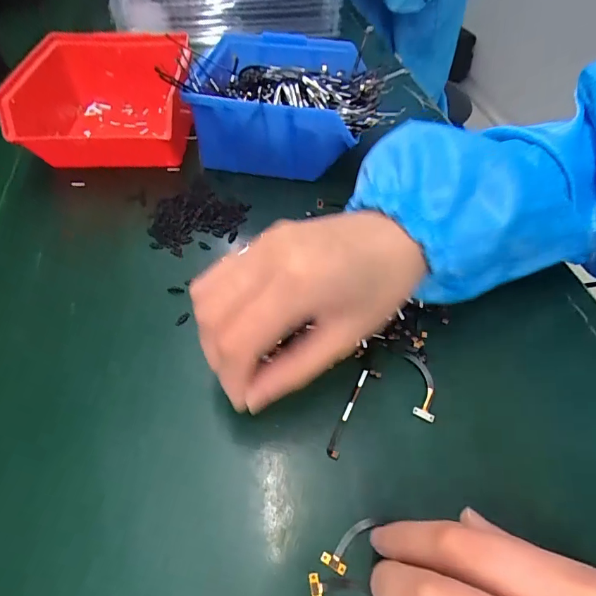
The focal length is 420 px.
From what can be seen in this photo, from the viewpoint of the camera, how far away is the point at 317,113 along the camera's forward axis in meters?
0.29

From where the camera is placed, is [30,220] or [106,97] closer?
[30,220]

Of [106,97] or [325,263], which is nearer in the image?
[325,263]

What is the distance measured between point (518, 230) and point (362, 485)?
5.85 inches

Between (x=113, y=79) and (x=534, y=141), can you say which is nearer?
(x=534, y=141)

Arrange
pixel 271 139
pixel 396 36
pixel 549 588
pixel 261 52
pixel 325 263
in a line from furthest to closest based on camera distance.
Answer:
1. pixel 396 36
2. pixel 261 52
3. pixel 271 139
4. pixel 325 263
5. pixel 549 588

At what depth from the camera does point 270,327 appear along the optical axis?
17.6 cm

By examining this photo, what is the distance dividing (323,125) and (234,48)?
15.1 centimetres

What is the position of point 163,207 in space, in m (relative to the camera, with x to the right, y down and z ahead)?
(-0.100, -0.068, 0.317)

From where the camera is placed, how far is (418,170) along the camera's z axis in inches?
8.34

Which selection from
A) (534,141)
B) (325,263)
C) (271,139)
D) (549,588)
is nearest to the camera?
(549,588)

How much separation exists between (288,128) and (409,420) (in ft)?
0.71

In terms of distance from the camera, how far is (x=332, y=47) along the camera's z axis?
37.1 centimetres

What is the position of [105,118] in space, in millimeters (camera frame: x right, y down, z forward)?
(-180, -168, 397)

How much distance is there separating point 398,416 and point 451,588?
0.10m

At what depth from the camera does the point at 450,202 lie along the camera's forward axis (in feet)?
0.67

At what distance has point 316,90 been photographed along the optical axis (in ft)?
1.13

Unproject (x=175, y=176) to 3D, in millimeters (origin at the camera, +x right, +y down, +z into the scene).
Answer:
(-102, -101, 354)

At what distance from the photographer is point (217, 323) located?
17.7cm

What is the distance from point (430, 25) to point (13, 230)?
74.3cm

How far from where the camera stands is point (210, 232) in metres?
0.31

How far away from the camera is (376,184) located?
0.721 feet

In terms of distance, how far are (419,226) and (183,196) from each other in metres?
0.20
